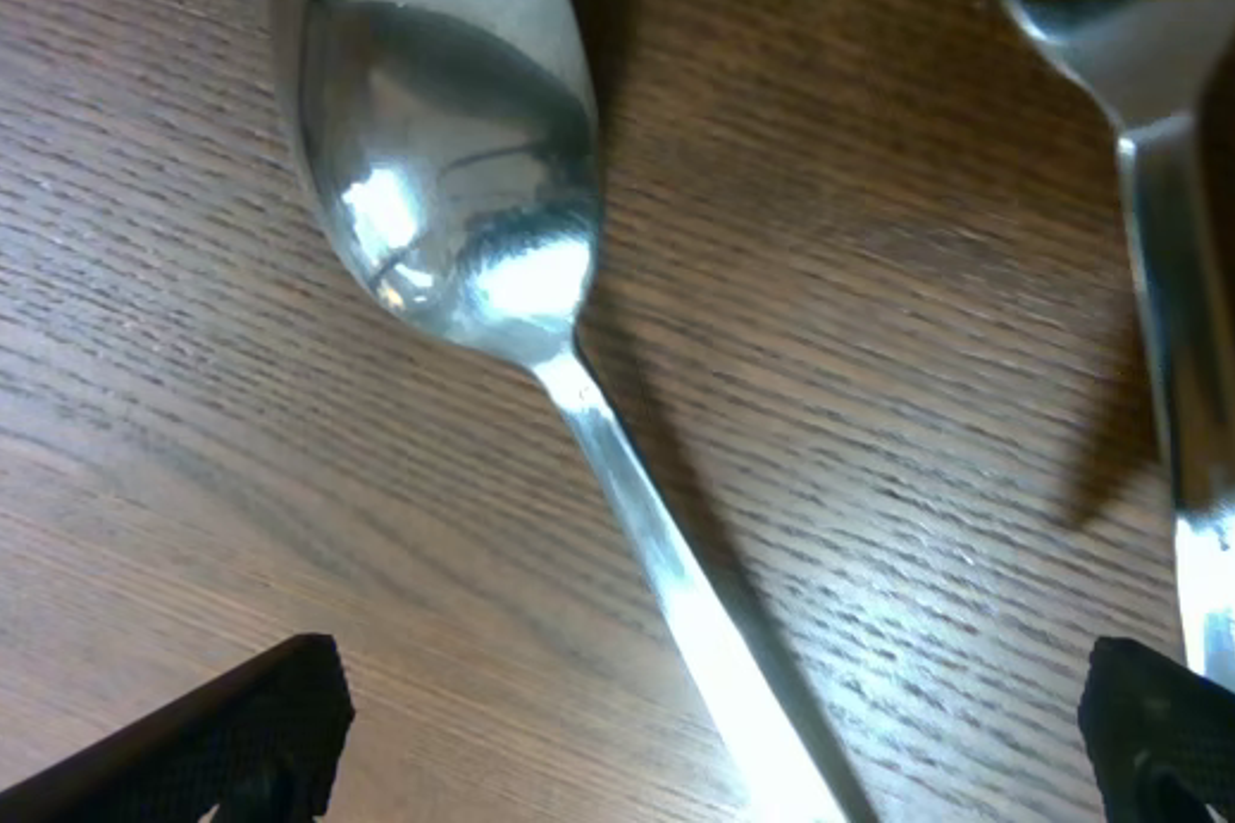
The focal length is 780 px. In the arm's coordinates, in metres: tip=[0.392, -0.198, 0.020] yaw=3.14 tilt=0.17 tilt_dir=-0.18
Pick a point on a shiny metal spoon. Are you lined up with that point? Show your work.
Shiny metal spoon: pixel (1133, 25)
Going straight down, the gripper lands at: (735, 544)
Gap right in the image ≈ 0.041 m
Gap up in the image ≈ 0.073 m
Image right, in the arm's axes = (cos(yaw), sin(yaw)) = (cos(3.14), sin(3.14)) = (-1.000, 0.002)
Image up, in the arm's axes = (-sin(yaw), cos(yaw)) = (-0.002, -1.000)
Move = gap right × image right + gap up × image up = 0.041 × (-1.000, 0.002) + 0.073 × (-0.002, -1.000) = (-0.041, -0.073) m
Goal = tip + move = (0.392, -0.198) + (-0.041, -0.073) = (0.351, -0.271) m
Distance to move = √((-0.041)² + (-0.073)²) = 0.084 m
Lined up (within 0.02 m)? 0.084 ≥ 0.02, so no
